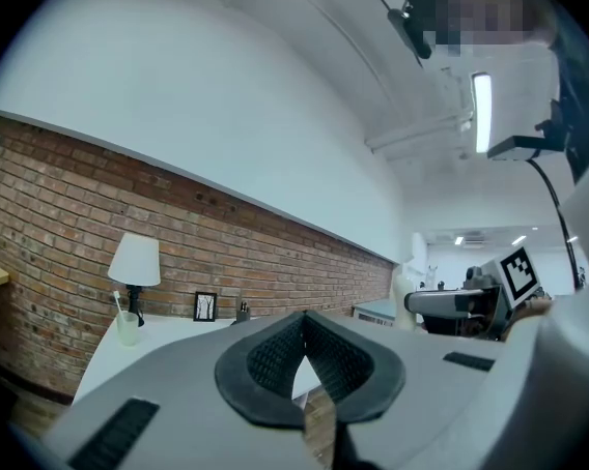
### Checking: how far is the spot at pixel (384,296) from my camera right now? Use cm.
The depth is 251.4 cm.

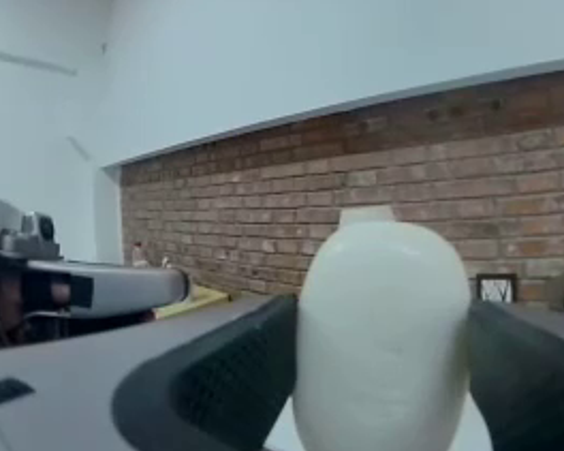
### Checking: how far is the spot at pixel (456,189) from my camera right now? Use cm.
The depth is 80.6 cm.

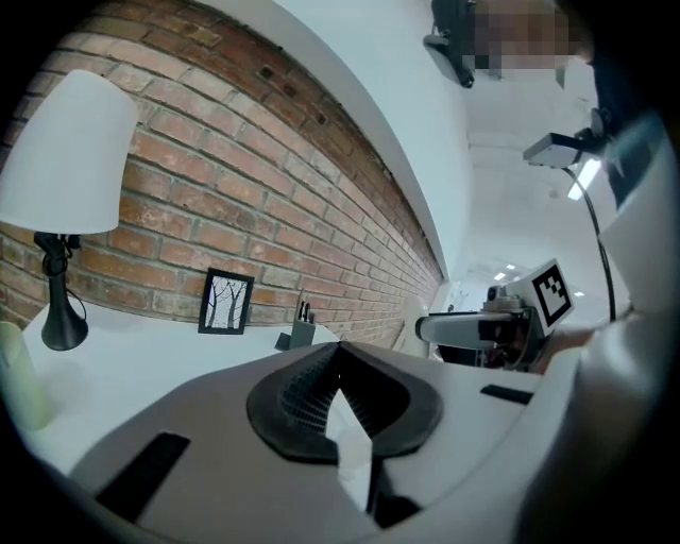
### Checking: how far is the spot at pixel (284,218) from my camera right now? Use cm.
The depth is 39.0 cm.

